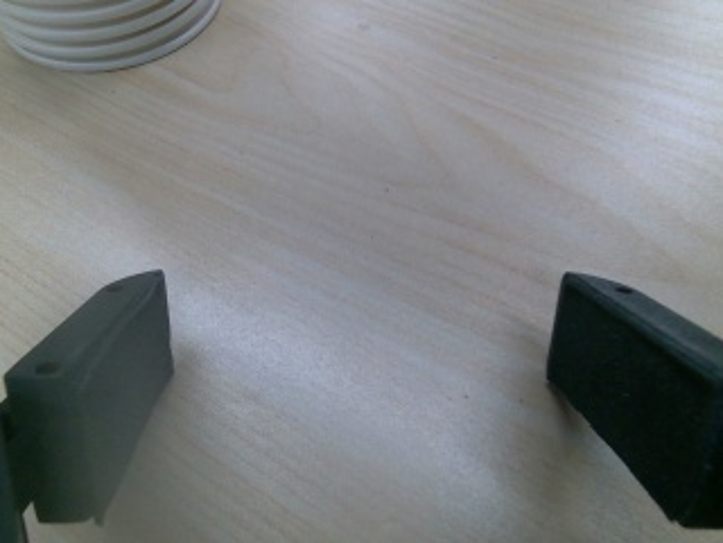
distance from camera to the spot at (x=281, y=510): 8.9 centimeters
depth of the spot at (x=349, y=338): 10.7 centimeters
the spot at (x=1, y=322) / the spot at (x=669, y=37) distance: 20.4 centimeters
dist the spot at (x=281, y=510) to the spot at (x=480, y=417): 4.3 centimeters
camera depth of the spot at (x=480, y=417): 10.1 centimeters
